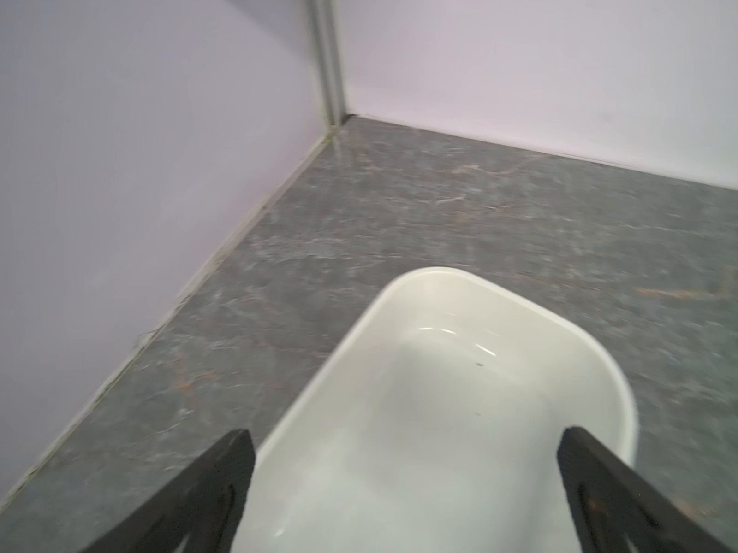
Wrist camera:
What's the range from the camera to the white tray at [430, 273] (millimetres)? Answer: 231 mm
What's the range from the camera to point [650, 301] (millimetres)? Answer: 263 mm
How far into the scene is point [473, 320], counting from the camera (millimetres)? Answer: 241 mm
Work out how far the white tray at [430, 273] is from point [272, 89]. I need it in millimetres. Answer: 332 mm
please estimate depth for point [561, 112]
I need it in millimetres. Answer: 387 mm
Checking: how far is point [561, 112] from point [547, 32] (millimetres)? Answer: 91 mm
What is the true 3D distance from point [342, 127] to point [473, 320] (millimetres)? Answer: 368 mm
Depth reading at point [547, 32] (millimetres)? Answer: 343 mm
